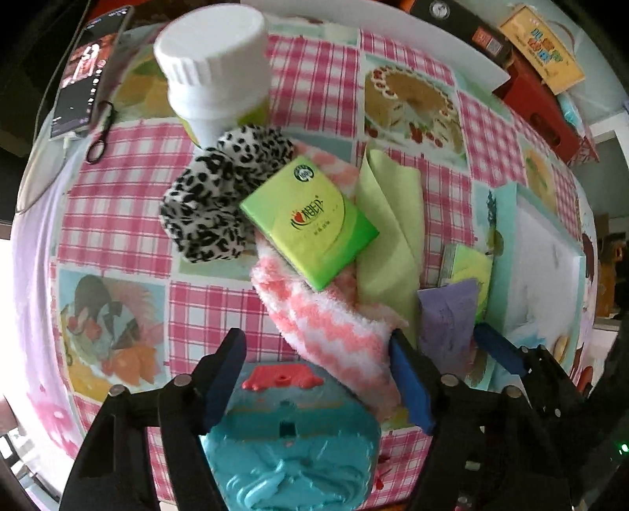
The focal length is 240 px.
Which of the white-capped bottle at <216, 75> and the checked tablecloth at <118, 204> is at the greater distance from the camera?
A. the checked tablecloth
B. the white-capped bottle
A
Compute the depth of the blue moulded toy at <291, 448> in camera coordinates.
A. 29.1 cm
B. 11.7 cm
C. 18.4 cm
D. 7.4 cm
D
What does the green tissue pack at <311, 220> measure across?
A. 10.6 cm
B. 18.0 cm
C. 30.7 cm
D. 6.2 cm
D
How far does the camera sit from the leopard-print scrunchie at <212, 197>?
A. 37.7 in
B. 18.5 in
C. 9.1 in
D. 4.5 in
D
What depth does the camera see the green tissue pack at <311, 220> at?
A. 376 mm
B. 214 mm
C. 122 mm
C
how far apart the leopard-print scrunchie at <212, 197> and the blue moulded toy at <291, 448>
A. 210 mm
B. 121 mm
B
